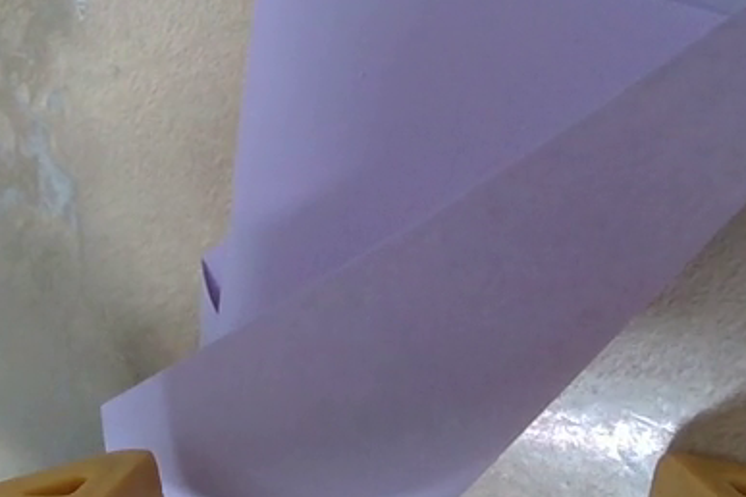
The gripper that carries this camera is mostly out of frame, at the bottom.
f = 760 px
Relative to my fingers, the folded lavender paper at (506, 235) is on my right.
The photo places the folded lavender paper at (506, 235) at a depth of 0.082 m.
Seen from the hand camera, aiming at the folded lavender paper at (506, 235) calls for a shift up.
